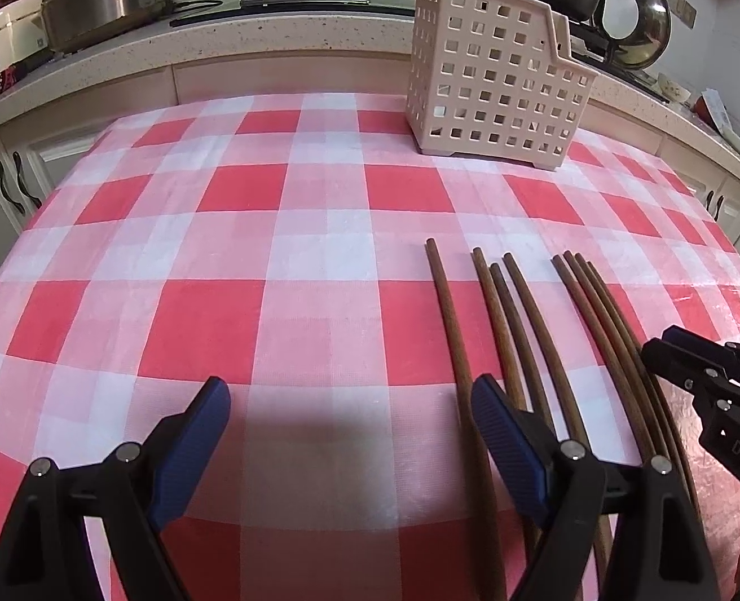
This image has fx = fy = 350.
Estimate the distance between the camera and the surface at (523, 275). Measure in mm. Use a full sentence. The range from the camera to the surface at (523, 275) is 187 millimetres.
is the surface at (104, 112) behind the surface at (520, 493) depth-wise yes
Need to know the nearer one: the surface at (371, 325) or the surface at (145, 206). Use a full sentence. Depth-wise, of the surface at (371, 325) and the surface at (145, 206), the nearer is the surface at (371, 325).
